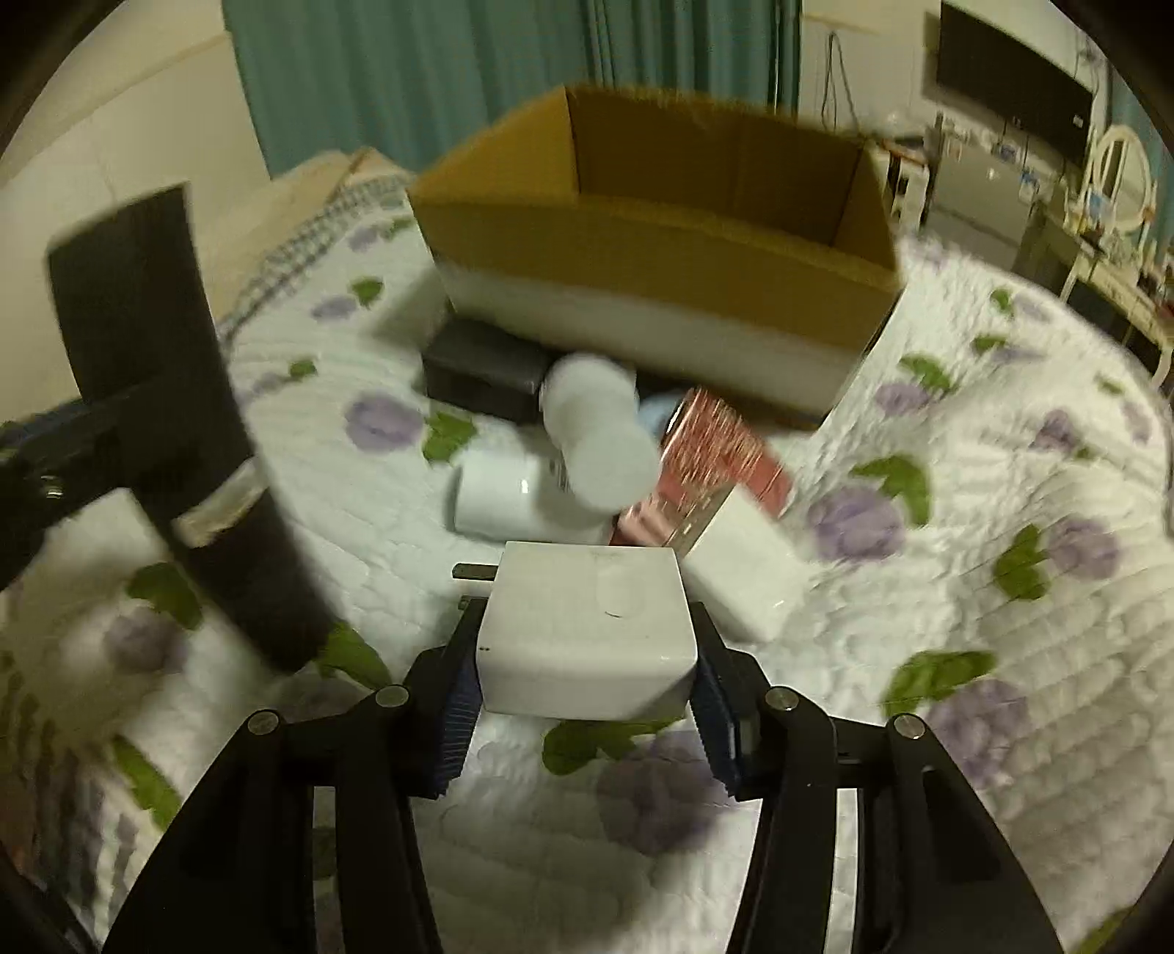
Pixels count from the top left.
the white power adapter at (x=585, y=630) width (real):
4.9cm
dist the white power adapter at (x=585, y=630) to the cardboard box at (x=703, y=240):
13.8cm
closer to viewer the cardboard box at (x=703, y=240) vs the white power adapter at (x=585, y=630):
the white power adapter
